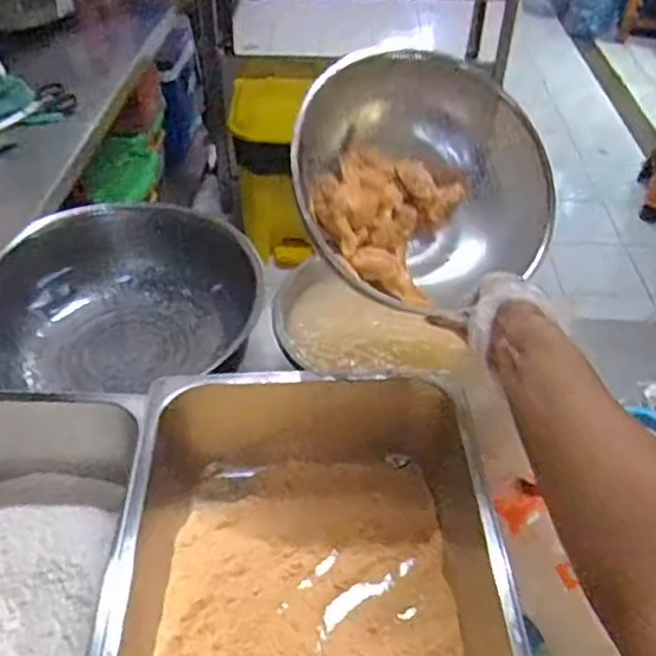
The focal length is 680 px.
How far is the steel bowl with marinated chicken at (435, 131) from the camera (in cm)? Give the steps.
Edges: (291, 177), (554, 177)
True size ≈ 27.4 cm
Size in the image = 554 − 291 = 263 px
Depth = focal length × true size ÷ size in the image = 680 × 27.4 ÷ 263 = 70.8 cm
